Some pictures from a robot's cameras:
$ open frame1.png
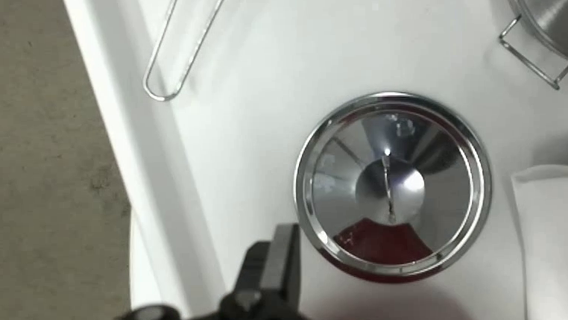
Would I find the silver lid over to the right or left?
Right.
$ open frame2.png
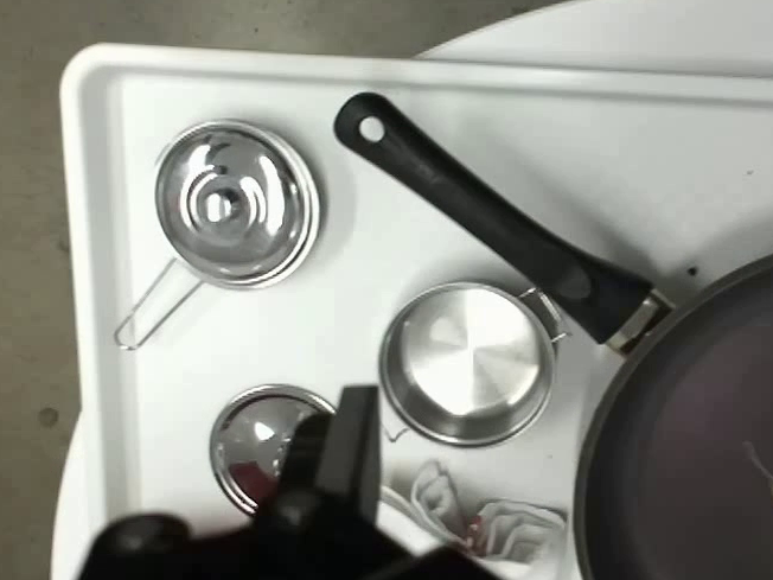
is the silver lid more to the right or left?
Left.
